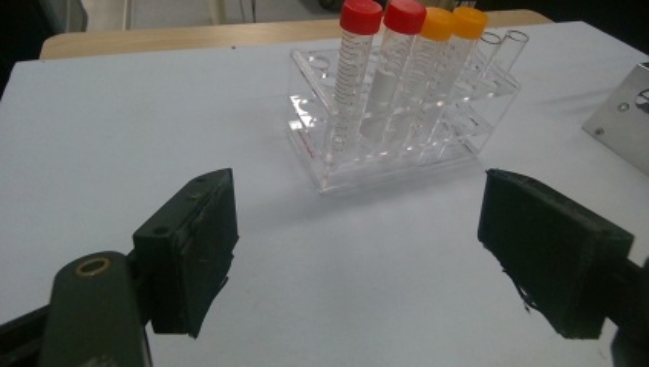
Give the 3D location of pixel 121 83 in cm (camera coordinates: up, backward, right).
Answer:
(9.4, -30.9, -19.0)

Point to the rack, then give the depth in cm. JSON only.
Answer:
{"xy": [397, 130], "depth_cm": 23.5}

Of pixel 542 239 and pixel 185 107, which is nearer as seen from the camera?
pixel 542 239

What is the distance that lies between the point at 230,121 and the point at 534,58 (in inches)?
16.59

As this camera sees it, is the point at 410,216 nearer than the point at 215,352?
No

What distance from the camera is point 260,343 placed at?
174 mm

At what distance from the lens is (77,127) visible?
264 millimetres

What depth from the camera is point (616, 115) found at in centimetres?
31.8

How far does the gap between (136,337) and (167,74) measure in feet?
1.104

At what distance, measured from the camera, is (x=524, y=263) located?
3.24 inches

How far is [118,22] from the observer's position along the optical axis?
181.3 centimetres

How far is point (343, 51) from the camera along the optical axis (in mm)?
181

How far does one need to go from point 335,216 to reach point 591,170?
251 mm

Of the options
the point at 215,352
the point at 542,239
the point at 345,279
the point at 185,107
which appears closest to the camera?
the point at 542,239

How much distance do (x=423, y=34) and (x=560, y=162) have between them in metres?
0.212

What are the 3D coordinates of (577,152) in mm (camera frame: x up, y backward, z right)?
(31, -321, 247)

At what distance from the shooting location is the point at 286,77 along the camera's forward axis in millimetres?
349

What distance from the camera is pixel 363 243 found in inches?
8.77
